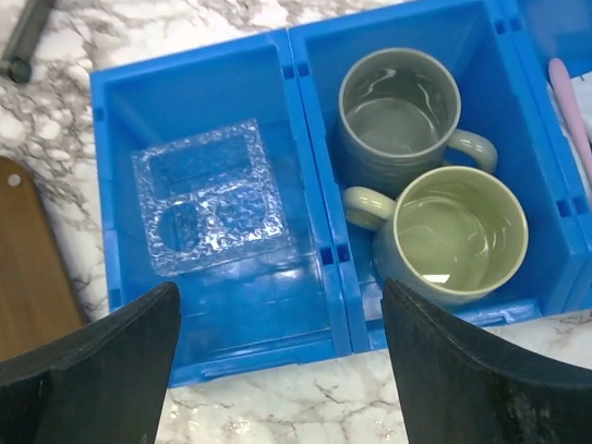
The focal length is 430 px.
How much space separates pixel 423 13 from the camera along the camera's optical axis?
31.0cm

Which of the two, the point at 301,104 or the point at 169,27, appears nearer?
the point at 301,104

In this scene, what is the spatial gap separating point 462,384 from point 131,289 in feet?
0.840

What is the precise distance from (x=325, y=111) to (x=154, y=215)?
166 mm

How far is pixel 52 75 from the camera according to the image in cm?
45.9

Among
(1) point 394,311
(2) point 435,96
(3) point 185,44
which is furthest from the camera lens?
(3) point 185,44

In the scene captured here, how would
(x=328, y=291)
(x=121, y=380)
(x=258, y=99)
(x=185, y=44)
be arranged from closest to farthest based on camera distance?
(x=121, y=380) → (x=328, y=291) → (x=258, y=99) → (x=185, y=44)

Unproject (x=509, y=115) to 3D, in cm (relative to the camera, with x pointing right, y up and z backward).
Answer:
(15.0, 7.5, -30.0)

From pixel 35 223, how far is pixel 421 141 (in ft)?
1.183

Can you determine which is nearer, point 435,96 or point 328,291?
point 328,291

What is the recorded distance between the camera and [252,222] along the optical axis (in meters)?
0.313

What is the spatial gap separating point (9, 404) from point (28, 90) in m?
0.494

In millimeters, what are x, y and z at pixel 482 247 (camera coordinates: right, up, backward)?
(151, -20, -344)

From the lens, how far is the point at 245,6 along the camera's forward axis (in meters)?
0.458

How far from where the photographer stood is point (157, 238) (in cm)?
31.4

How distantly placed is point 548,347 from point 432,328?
325 millimetres

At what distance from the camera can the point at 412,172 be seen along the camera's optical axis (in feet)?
1.072

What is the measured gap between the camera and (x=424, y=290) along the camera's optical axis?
29.2cm

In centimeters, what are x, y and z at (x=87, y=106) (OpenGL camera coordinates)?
(-21.7, 12.0, -44.6)

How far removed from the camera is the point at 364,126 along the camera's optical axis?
15.73 inches

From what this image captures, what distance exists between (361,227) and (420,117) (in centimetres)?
10.8

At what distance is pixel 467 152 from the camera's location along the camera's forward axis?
318 millimetres

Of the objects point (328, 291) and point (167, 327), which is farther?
point (328, 291)
